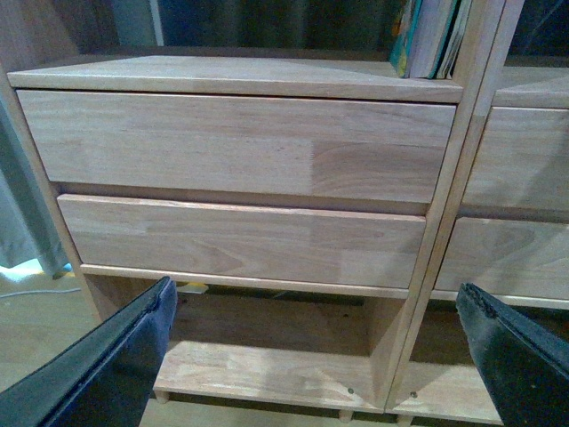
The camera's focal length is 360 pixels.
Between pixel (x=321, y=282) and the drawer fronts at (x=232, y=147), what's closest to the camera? Pretty sure it's the drawer fronts at (x=232, y=147).
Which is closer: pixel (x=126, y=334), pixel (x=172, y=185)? Pixel (x=126, y=334) is closer.
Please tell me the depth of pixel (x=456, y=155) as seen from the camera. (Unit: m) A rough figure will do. Somewhere near 0.43 meters.
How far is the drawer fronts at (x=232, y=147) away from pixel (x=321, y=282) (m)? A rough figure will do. 0.25 meters or so.
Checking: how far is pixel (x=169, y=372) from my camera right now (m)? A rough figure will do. Depth: 0.78 meters.
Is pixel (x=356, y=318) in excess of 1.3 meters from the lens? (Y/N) N.
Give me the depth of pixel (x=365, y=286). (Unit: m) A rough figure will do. I'd say 0.56 meters.
